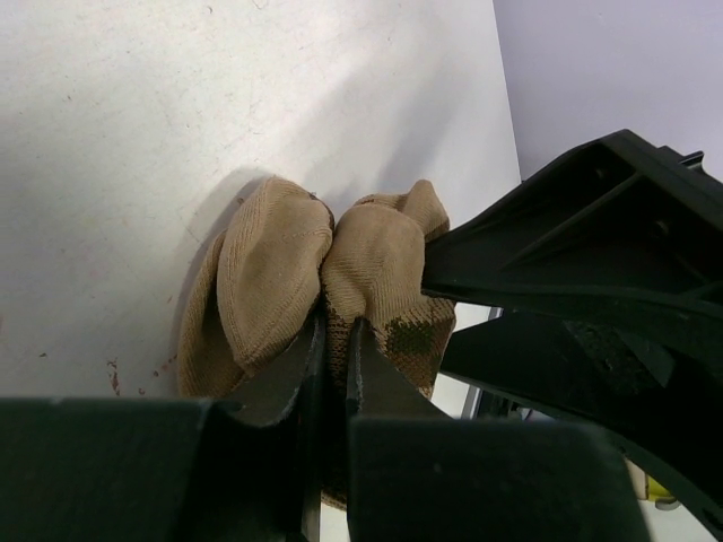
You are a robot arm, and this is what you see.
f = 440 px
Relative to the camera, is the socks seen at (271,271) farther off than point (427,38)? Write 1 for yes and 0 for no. 0
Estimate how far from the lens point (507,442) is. Approximately 3 cm.
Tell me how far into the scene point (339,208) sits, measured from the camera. Approximately 19 cm.
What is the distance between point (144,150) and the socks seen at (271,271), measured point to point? 4 cm
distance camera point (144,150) The camera is 11 cm from point (144,150).
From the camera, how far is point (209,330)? Close to 12 cm.
